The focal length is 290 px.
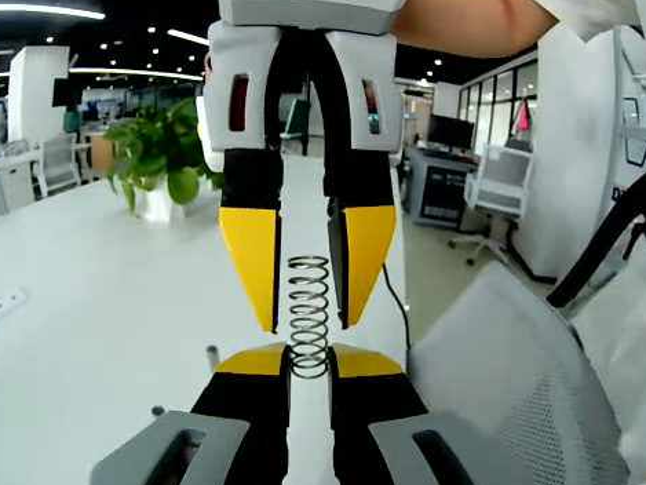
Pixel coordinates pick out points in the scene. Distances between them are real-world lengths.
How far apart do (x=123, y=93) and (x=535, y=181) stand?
23.955ft

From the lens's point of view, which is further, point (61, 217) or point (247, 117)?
point (61, 217)

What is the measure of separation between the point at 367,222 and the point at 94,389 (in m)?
0.334

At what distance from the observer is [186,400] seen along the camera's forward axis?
24.7 cm

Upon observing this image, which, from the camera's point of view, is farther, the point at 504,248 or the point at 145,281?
the point at 504,248

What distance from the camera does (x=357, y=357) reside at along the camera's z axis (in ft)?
0.325

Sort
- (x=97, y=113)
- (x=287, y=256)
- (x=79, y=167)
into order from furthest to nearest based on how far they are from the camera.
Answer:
1. (x=97, y=113)
2. (x=79, y=167)
3. (x=287, y=256)

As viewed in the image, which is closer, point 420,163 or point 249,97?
point 249,97

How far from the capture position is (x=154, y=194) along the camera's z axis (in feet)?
1.984

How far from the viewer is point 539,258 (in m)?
2.138

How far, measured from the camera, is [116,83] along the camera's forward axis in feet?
14.629

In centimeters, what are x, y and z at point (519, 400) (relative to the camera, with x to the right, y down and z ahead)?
(17.0, 13.7, 18.0)

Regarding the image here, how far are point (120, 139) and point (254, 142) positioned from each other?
718 millimetres

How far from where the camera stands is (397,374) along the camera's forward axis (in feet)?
0.283

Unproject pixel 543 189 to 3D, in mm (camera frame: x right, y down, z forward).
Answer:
(2052, -438, 2106)

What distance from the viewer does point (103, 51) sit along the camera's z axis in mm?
3736

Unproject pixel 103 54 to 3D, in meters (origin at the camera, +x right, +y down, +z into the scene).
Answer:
(-4.550, -3.880, 3.846)

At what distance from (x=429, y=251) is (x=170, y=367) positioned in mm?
2417

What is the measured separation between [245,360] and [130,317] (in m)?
0.348

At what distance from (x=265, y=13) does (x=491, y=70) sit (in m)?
6.063

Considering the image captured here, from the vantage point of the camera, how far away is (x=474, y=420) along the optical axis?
0.681 ft

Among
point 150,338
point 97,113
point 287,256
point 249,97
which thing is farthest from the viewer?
point 97,113

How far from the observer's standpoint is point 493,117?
4254 millimetres
